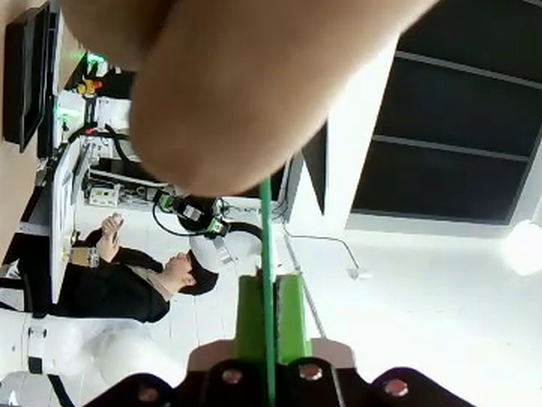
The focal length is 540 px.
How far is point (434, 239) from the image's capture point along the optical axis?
19.175ft

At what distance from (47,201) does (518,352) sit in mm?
4127

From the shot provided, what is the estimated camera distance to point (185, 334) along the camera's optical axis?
13.388 feet

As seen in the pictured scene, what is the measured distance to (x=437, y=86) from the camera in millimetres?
5184

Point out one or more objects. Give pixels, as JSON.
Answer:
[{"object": "PCB", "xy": [266, 241]}]

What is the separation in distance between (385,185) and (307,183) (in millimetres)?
987

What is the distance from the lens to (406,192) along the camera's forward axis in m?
5.758

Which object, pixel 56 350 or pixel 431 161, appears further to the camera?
pixel 431 161

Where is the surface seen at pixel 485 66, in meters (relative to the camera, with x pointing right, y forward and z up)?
(2.217, 5.165, 1.378)

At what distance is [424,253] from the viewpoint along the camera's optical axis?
18.280ft

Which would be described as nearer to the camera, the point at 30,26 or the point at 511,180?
the point at 30,26

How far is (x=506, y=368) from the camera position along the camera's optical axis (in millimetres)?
4210

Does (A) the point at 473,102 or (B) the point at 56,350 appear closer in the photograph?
(B) the point at 56,350

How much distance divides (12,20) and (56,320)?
1.833ft

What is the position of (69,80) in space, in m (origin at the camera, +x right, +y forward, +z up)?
(-0.806, 2.026, 0.480)

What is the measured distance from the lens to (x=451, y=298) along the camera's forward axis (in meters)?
4.985

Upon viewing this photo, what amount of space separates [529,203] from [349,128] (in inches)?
101.03

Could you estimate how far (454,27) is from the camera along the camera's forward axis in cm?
489.2
